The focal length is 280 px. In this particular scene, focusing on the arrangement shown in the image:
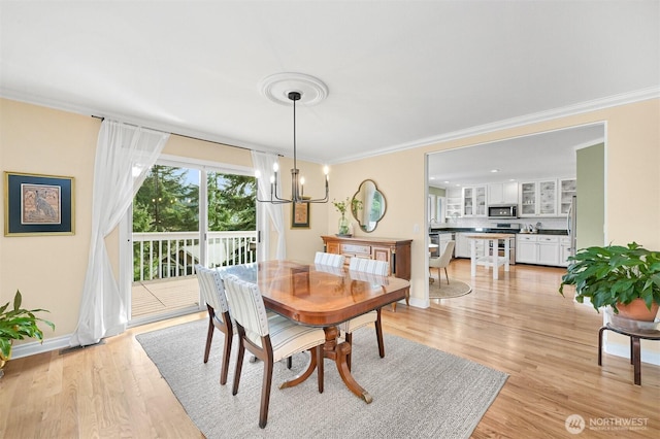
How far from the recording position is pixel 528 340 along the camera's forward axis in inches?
115

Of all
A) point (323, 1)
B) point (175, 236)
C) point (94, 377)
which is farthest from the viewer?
point (175, 236)

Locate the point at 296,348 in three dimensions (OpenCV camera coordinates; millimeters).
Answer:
(-226, 874, 1888)

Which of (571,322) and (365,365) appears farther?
(571,322)

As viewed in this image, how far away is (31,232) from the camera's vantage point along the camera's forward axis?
8.64ft

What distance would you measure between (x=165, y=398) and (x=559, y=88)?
13.2 ft

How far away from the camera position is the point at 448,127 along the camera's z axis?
3453 mm

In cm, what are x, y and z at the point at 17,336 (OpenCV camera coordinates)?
(-244, 91, 218)

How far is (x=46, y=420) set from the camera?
1782 millimetres

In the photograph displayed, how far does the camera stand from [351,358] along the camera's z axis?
2.43 m

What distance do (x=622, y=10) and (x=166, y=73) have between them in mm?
2943

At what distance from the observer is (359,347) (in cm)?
279

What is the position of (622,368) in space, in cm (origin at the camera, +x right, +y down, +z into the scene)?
(247, 126, 237)

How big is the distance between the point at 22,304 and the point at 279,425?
2743 millimetres

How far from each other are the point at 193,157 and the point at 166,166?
1.17ft

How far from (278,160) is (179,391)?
3385 mm

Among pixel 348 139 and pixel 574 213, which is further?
pixel 574 213

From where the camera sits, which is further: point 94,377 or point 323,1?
point 94,377

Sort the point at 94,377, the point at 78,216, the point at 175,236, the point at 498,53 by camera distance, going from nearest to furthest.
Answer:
the point at 498,53, the point at 94,377, the point at 78,216, the point at 175,236

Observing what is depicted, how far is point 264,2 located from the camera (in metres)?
1.47

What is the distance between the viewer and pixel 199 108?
2875 millimetres

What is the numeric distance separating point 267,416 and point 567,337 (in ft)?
10.4

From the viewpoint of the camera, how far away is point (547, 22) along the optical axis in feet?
5.30
